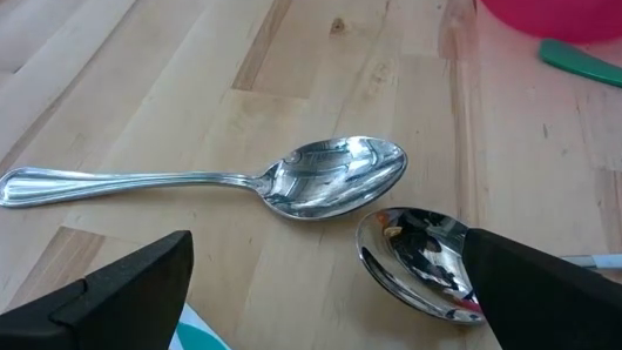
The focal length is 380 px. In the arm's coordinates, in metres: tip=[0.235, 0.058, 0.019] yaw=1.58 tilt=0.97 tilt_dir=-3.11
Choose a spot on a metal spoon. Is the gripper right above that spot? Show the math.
Metal spoon: pixel (342, 170)
Spot straight below the gripper: (326, 290)
Error right in the image ≈ 0.007 m
Error up in the image ≈ 0.043 m
Image right, in the arm's axes = (cos(yaw), sin(yaw)) = (cos(1.58), sin(1.58)) = (-0.009, 1.000)
Image up, in the arm's axes = (-sin(yaw), cos(yaw)) = (-1.000, -0.009)
Move = error right · image right + error up · image up = 0.007 · (-0.009, 1.000) + 0.043 · (-1.000, -0.009) = (-0.043, 0.007) m
Goal = tip + move = (0.235, 0.058) + (-0.043, 0.007) = (0.192, 0.065) m
Length of the move = √((-0.043)² + 0.007²) = 0.044 m
Lined up (within 0.02 m)? 0.044 ≥ 0.02, so no
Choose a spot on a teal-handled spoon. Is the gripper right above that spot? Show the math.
Teal-handled spoon: pixel (561, 55)
Spot straight below the gripper: (326, 290)
Error right in the image ≈ 0.135 m
Error up in the image ≈ 0.127 m
Image right, in the arm's axes = (cos(yaw), sin(yaw)) = (cos(1.58), sin(1.58)) = (-0.009, 1.000)
Image up, in the arm's axes = (-sin(yaw), cos(yaw)) = (-1.000, -0.009)
Move = error right · image right + error up · image up = 0.135 · (-0.009, 1.000) + 0.127 · (-1.000, -0.009) = (-0.128, 0.134) m
Goal = tip + move = (0.235, 0.058) + (-0.128, 0.134) = (0.107, 0.192) m
Length of the move = √((-0.128)² + 0.134²) = 0.185 m
Lined up (within 0.02 m)? 0.185 ≥ 0.02, so no
